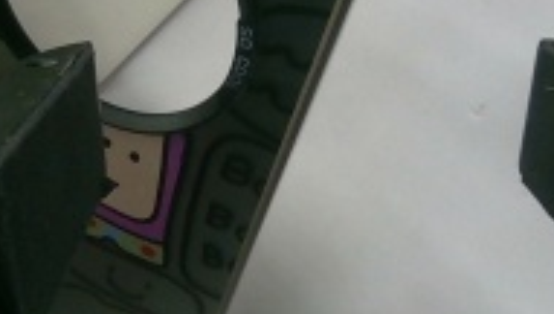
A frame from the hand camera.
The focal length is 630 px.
Question: Please report the distance between the lens and the point at (482, 312).
Answer: About 18.4cm.

Question: The point at (419, 234) or the point at (126, 216): which one is farther away from the camera?
Answer: The point at (419, 234).

Question: Which of the point at (10, 181) and the point at (317, 210) is at the greater distance from the camera?
Answer: The point at (317, 210).

Question: Which object, the point at (59, 42) or the point at (91, 143), has more distance to the camera?
Answer: The point at (59, 42).

